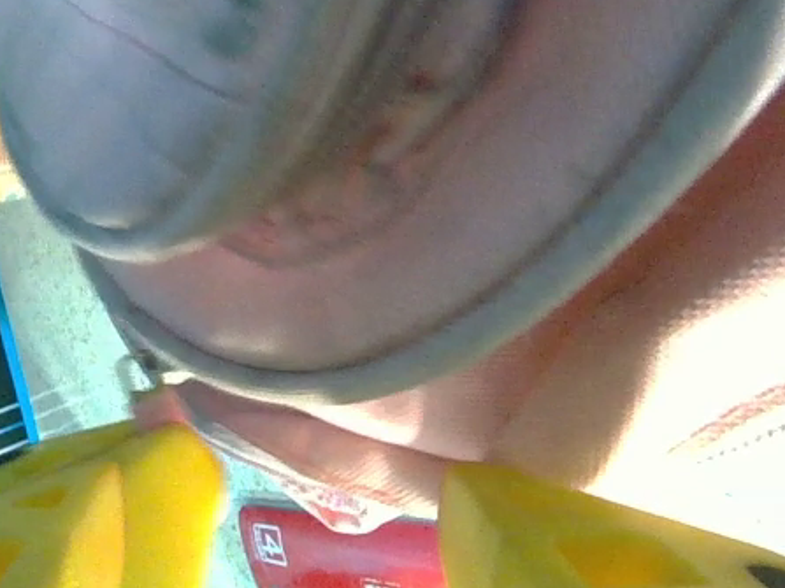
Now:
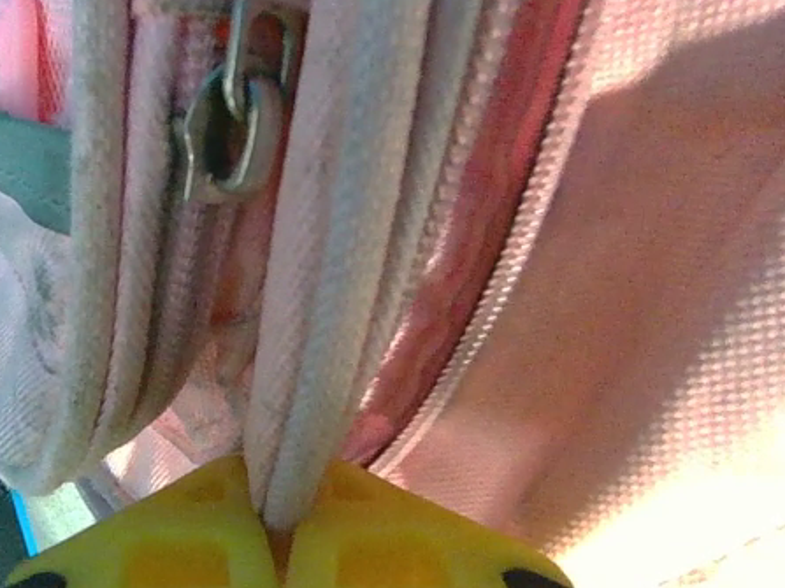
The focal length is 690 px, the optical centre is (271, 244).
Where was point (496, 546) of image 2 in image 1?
on the gripper
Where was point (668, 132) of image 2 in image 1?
out of view
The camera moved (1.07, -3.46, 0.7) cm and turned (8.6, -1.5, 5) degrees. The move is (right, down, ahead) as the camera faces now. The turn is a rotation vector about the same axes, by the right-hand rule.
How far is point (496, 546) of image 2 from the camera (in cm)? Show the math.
Same point in image 1: it moves with the camera, so can't triangulate
Depth by eye ≈ 6.7 cm
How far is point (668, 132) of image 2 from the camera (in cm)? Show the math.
Same point in image 1: out of view, so can't triangulate
Depth by eye ≈ 6.8 cm
